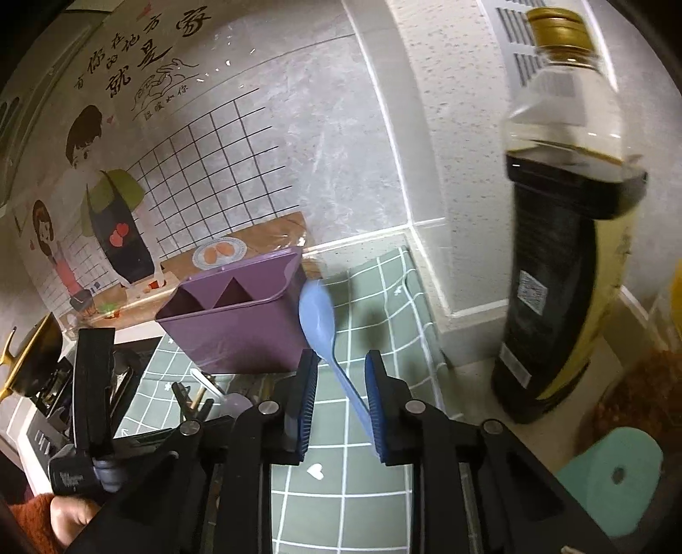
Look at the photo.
[request] camera-to-spot at x=135, y=285 minus camera-to-spot at x=196, y=382?
a. 3.7 centimetres b. 15.7 centimetres c. 7.6 centimetres
[reply] b. 15.7 centimetres
[request] How far are the spot at x=296, y=447 and the spot at x=469, y=368 from each other?
a. 20.5 centimetres b. 38.4 centimetres
[reply] a. 20.5 centimetres
[request] I'd like the distance from the camera to the spot at x=291, y=444.
a. 4.0 centimetres b. 10.7 centimetres c. 6.6 centimetres
[reply] c. 6.6 centimetres
[request] From where the camera stands, is the spot at x=266, y=205 or the spot at x=469, y=368 closer?
a. the spot at x=266, y=205 b. the spot at x=469, y=368
[reply] b. the spot at x=469, y=368
[request] The spot at x=521, y=373 is how far from the camera?
a. 83.4 centimetres b. 13.8 centimetres c. 45.8 centimetres d. 25.1 centimetres
[reply] b. 13.8 centimetres
[request] Estimate depth: the spot at x=296, y=447.
a. 3.2 centimetres b. 6.5 centimetres
[reply] b. 6.5 centimetres
[request] Can you estimate how far the spot at x=291, y=444 is from the spot at x=266, y=205?
a. 16.5 centimetres b. 34.9 centimetres c. 73.6 centimetres
[reply] b. 34.9 centimetres
